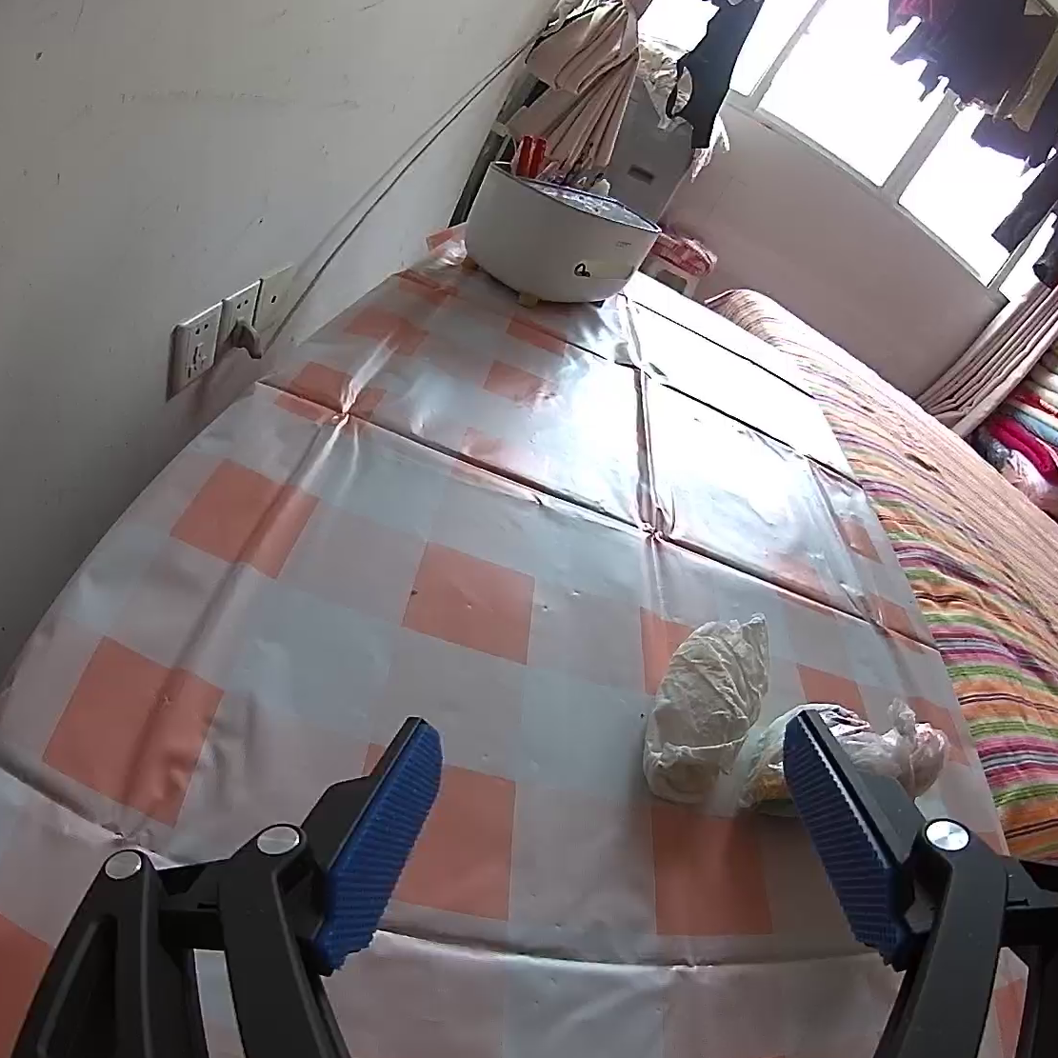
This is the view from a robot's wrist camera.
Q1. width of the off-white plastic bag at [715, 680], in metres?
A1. Around 0.046 m.

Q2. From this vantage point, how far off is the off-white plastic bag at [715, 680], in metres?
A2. Around 0.248 m.

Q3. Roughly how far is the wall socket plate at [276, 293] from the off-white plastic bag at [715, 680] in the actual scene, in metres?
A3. Around 0.743 m.

